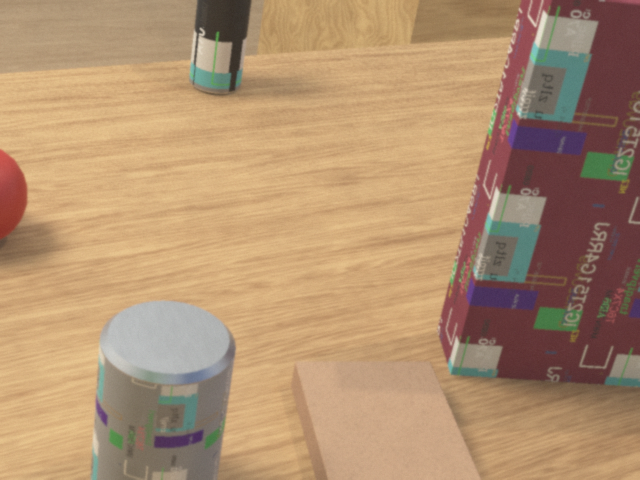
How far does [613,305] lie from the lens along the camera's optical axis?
31.36 inches

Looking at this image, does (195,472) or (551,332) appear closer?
(195,472)

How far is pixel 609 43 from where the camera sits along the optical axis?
69.0 cm

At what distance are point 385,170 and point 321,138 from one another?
0.256 feet

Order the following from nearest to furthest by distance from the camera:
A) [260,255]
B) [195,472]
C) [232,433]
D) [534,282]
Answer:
[195,472] < [232,433] < [534,282] < [260,255]

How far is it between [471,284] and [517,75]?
149mm

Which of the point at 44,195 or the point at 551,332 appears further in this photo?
the point at 44,195

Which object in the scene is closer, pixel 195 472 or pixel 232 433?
pixel 195 472

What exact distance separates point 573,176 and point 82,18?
2580mm

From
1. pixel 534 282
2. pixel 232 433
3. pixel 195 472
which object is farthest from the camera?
pixel 534 282

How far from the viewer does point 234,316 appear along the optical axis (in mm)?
837

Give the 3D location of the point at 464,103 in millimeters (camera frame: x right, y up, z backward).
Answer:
(156, 148, -1238)

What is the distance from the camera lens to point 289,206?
98.8cm

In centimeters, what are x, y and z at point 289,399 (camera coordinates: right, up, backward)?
(-2.0, -10.7, -76.6)

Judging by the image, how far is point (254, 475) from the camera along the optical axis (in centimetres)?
69.9

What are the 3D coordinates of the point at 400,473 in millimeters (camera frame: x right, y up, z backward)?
(48, -140, -688)

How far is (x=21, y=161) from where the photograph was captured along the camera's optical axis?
0.983m

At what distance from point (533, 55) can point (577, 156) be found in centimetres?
7.6

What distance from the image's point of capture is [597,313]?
79.9 centimetres

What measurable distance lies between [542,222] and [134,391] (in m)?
0.303

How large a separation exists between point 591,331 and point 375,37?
1262mm

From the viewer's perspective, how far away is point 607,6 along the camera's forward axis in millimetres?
677

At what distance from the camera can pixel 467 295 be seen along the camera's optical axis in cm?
79.1
